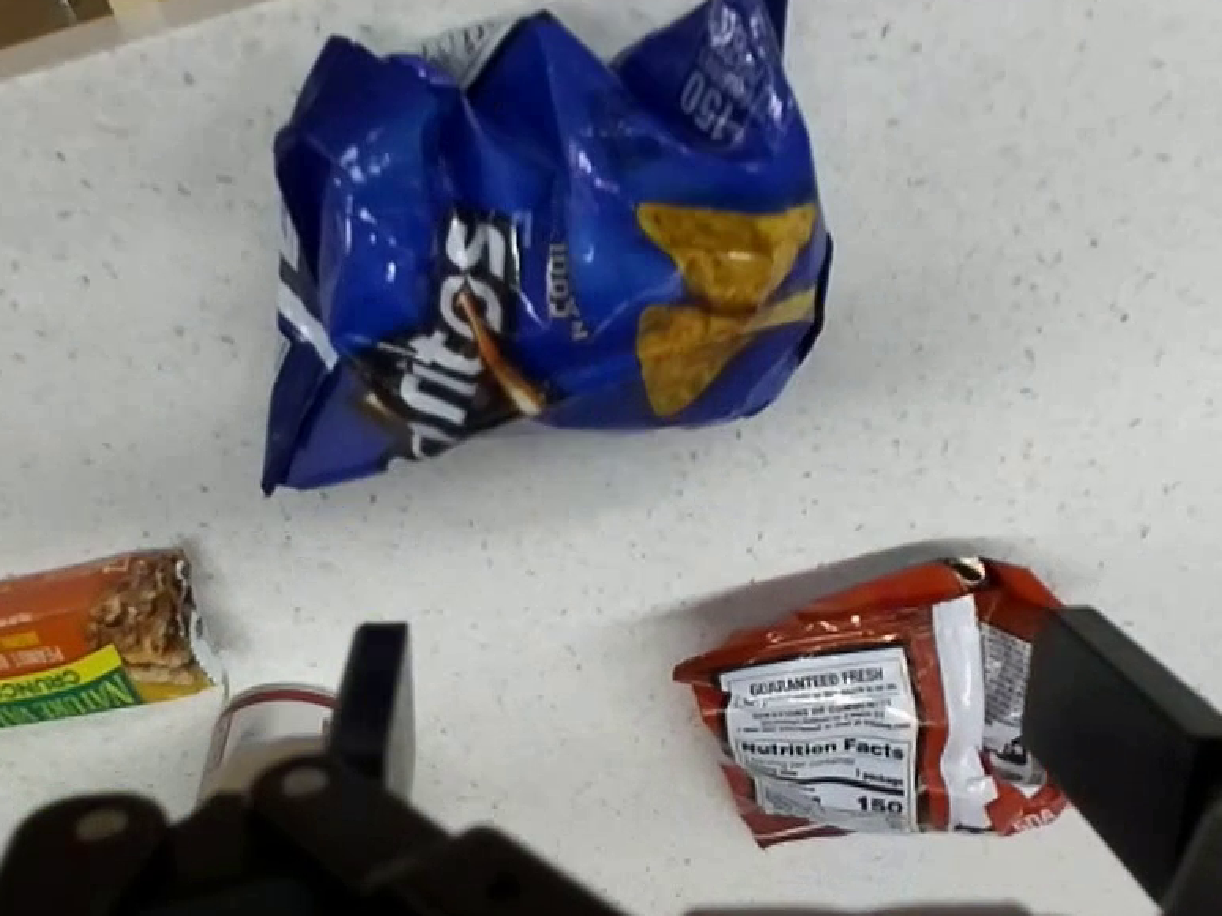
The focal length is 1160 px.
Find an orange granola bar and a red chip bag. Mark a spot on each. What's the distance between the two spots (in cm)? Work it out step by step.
Orange granola bar: at (5, 647), depth ≈ 33.2 cm
Red chip bag: at (825, 733), depth ≈ 32.8 cm
Offset in the image plane ≈ 23.5 cm
Depth offset = 33.2 − 32.8 = 0.4 cm
Distance = √(offset in the image plane² + depth offset²) = √(23.5² + 0.4²) = 23.5 cm
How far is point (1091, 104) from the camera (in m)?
0.26
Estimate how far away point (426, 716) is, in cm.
39.0
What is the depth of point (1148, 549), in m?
0.34
